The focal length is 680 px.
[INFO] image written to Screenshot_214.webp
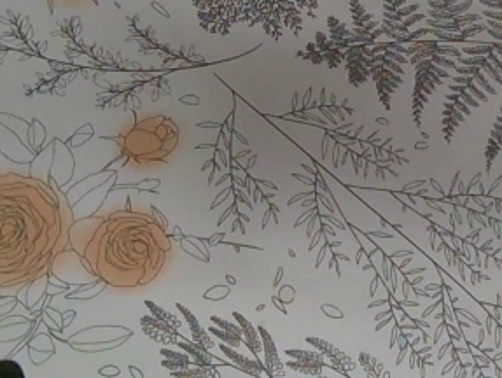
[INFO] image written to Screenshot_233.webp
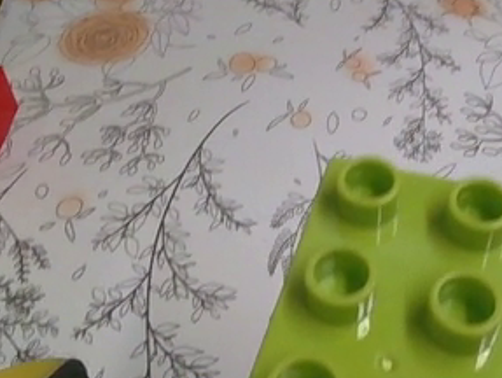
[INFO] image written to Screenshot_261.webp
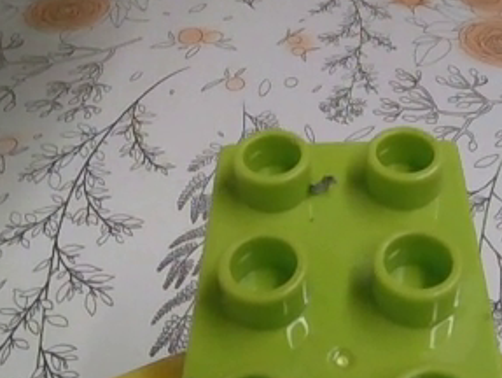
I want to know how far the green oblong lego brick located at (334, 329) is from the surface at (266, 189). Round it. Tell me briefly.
Looks like 2 centimeters.

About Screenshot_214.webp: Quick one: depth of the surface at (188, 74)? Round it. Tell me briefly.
Looks like 26 centimeters.

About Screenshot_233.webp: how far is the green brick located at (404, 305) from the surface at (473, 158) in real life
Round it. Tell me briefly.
About 17 centimeters apart.

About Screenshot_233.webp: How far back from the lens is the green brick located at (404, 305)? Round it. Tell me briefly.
9 centimeters, roughly.

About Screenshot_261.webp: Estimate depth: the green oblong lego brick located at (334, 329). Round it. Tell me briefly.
About 7 centimeters.

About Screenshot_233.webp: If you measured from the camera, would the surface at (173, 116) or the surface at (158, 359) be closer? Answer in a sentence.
The surface at (158, 359) sits closer.

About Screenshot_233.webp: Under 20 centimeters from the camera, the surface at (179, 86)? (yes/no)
No.

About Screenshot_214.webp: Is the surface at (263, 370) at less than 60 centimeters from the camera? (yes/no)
Yes.

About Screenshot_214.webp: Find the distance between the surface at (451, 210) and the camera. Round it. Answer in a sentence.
I'd say 24 centimeters.

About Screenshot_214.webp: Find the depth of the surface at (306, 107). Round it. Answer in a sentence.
The camera is 25 centimeters from the surface at (306, 107).

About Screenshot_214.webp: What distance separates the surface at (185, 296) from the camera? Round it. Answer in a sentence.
It's roughly 24 centimeters from the lens.

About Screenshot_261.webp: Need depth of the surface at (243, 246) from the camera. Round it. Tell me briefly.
8 centimeters from the camera.

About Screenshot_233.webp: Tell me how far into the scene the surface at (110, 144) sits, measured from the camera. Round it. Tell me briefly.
Roughly 26 centimeters.

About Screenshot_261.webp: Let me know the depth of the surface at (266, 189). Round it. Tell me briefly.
Roughly 8 centimeters.

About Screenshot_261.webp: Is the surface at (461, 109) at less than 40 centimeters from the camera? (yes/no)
Yes.

